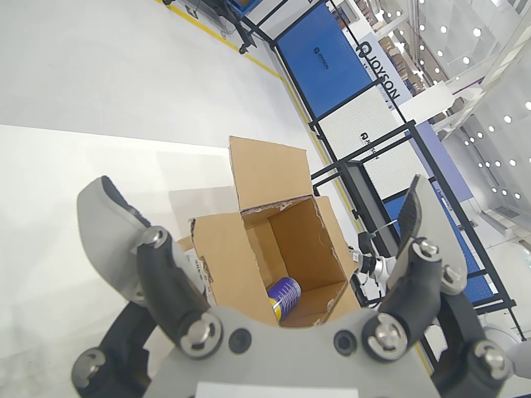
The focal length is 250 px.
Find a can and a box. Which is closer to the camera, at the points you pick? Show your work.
Can: pixel (284, 294), depth ≈ 51.5 cm
Box: pixel (281, 232), depth ≈ 67.6 cm
Compare the depths: 51.5 < 67.6
Closer to the camera: can
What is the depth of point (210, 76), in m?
2.047
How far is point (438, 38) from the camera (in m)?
5.119
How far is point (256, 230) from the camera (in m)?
0.633
